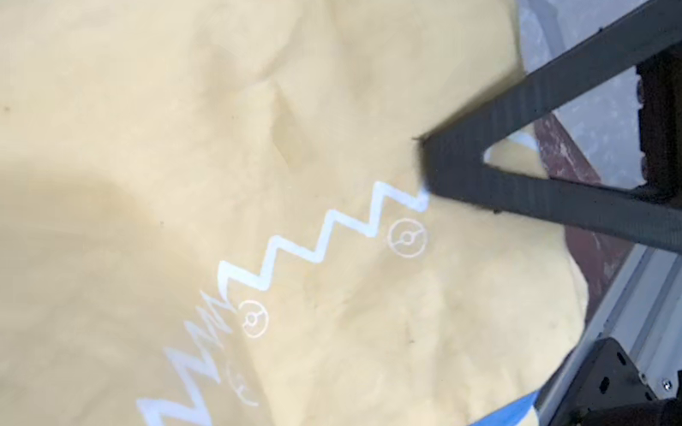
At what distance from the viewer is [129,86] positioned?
138 mm

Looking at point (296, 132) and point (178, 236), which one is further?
point (296, 132)

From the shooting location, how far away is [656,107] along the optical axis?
0.18 metres

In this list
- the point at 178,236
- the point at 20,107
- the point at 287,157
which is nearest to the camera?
the point at 20,107

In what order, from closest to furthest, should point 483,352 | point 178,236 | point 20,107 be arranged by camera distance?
point 20,107
point 178,236
point 483,352

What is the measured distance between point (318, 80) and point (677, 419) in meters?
0.31

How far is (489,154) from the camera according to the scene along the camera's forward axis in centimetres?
19.0

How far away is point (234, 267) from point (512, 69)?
0.351ft

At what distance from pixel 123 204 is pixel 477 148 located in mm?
105

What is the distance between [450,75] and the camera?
7.61 inches

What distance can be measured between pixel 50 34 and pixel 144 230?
47 millimetres

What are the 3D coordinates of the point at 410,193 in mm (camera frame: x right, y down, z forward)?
(19, -5, 189)

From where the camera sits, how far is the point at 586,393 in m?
0.44

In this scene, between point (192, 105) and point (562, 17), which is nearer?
point (192, 105)

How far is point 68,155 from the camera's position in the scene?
0.12 meters

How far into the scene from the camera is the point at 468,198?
0.19 metres

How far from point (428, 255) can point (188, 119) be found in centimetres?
8.7

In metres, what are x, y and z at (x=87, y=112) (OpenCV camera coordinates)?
(-0.060, -0.022, 0.129)

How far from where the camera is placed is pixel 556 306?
0.688ft

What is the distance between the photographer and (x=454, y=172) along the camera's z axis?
0.19 meters

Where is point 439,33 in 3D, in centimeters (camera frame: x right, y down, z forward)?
(2.7, -5.1, 19.4)

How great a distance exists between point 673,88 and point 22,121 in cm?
15.9
